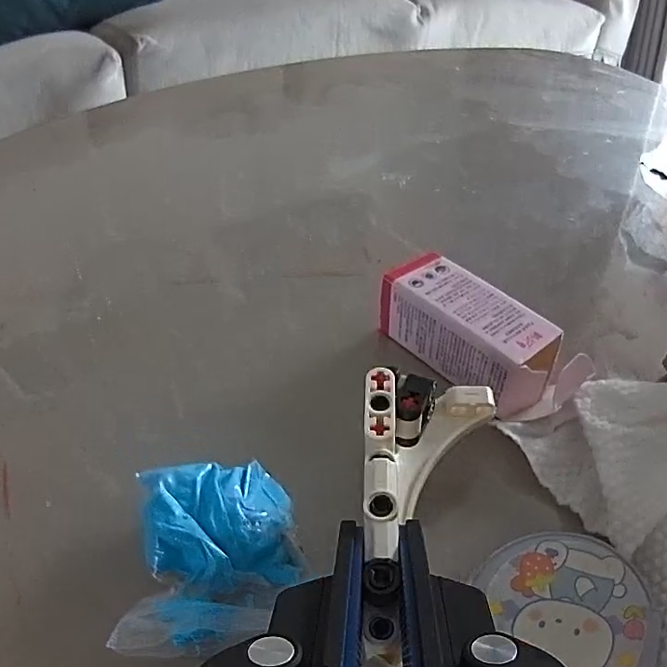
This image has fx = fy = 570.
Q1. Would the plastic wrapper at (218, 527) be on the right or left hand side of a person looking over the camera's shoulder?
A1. Left

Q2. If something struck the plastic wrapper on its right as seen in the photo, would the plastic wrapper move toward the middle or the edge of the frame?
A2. The edge

